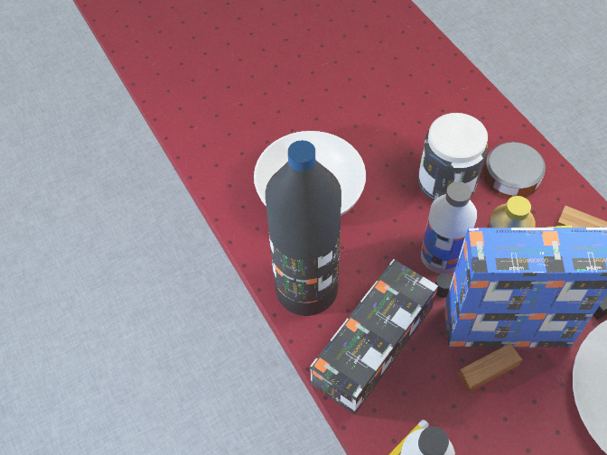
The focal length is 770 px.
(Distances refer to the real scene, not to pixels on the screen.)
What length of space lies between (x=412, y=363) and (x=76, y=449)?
1158mm

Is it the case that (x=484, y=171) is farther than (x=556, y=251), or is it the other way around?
(x=484, y=171)

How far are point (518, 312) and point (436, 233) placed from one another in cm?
14.7

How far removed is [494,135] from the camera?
121.4 cm

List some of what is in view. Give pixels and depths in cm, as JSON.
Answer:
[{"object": "cylinder", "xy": [443, 284], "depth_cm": 104.6}, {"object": "bottle", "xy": [304, 231], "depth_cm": 86.9}, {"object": "block", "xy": [490, 367], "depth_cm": 98.9}]

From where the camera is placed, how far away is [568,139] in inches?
92.03

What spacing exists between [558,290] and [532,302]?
39 mm

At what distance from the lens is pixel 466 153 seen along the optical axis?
1.051 meters

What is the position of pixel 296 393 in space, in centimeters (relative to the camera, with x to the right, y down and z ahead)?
(-1.7, 41.7, 193.0)

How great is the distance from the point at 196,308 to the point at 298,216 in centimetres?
126.3

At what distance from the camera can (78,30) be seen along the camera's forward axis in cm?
263.9

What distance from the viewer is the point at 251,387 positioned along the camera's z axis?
1940 mm

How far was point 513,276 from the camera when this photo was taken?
2.823ft

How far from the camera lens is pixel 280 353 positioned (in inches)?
78.26

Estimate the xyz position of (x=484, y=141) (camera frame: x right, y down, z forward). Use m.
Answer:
(0.247, -0.118, 1.061)

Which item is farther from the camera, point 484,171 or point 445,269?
point 484,171

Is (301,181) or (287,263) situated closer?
(301,181)

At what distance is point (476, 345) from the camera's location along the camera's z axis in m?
1.021
